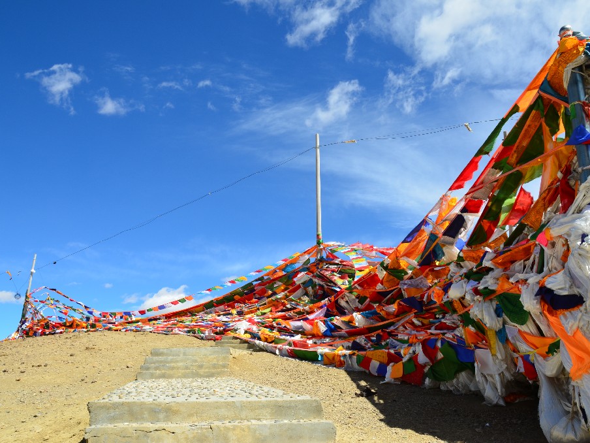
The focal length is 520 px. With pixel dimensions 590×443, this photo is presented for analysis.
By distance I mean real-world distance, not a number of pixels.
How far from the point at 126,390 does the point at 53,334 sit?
249 inches

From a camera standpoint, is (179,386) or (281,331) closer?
(179,386)

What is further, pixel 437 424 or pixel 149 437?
pixel 437 424

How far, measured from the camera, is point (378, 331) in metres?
7.46

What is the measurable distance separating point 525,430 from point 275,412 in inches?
85.1

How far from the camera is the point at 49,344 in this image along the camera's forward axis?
974cm

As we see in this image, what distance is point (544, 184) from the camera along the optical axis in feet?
15.4

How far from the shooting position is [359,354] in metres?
6.92

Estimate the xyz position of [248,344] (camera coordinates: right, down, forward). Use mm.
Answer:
(-780, 2080, 8858)

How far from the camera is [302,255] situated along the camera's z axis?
11.7 meters

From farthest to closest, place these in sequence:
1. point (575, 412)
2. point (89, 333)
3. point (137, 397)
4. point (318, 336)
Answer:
point (89, 333)
point (318, 336)
point (137, 397)
point (575, 412)

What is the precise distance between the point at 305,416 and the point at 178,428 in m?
1.09

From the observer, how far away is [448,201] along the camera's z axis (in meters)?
6.05

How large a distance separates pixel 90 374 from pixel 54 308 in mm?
4935

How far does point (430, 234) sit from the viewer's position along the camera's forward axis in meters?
6.51

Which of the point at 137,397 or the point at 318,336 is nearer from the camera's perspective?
the point at 137,397

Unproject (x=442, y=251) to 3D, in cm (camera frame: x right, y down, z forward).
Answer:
(183, 38, 638)

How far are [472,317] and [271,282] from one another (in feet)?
23.2

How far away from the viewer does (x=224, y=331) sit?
9.65 m

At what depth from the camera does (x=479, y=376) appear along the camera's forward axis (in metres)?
5.09

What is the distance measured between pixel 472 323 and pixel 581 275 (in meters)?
1.70

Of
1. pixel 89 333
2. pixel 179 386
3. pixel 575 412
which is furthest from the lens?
pixel 89 333

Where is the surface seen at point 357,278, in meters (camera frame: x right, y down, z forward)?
(1.10, 0.98, 9.04)
